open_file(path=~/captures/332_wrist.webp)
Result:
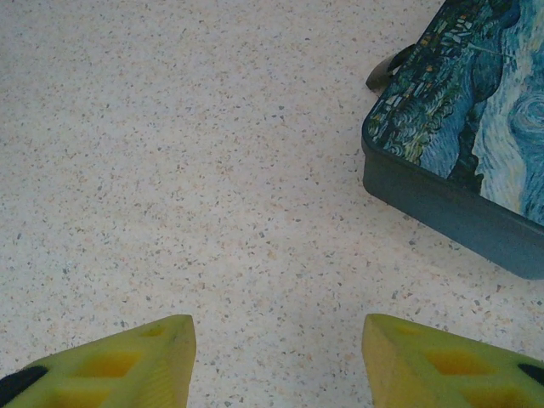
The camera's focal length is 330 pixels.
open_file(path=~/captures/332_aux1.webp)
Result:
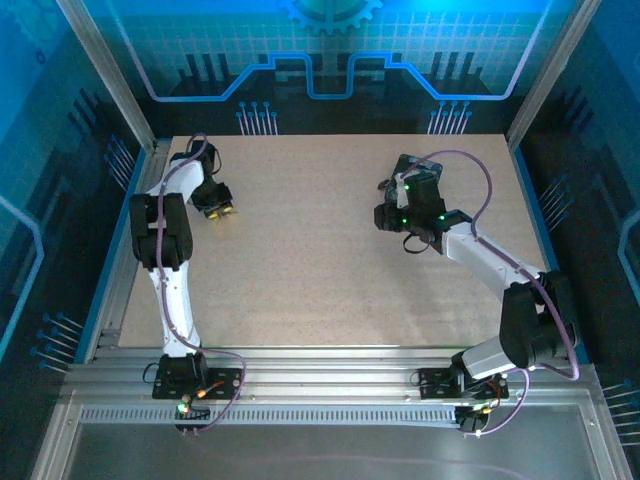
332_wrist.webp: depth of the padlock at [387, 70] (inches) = 9
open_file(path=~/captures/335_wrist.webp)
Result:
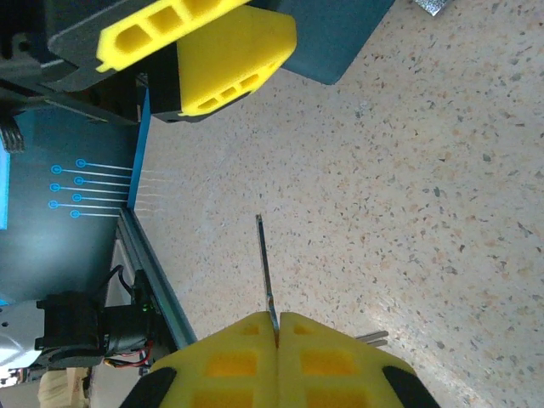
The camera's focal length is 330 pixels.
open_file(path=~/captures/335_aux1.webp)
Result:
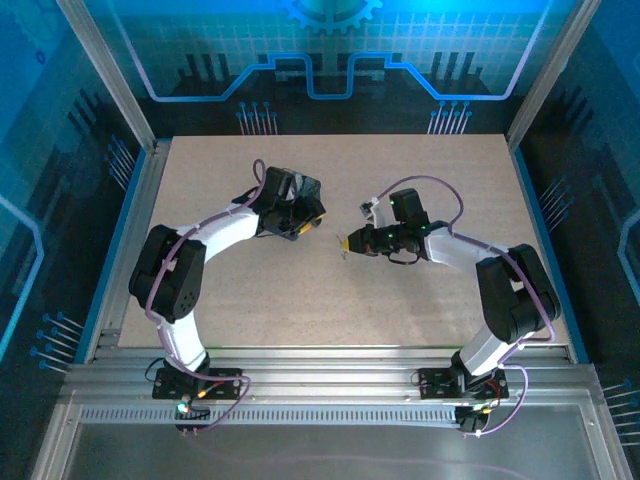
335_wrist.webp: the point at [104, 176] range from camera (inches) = 27
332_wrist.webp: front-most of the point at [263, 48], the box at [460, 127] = box at [460, 127]
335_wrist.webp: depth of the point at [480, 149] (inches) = 6
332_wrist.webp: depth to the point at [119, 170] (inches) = 11
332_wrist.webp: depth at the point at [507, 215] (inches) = 6
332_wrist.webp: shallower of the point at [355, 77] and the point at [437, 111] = point at [437, 111]
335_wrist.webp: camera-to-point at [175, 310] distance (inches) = 17
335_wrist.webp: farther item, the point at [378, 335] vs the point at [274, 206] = point at [274, 206]
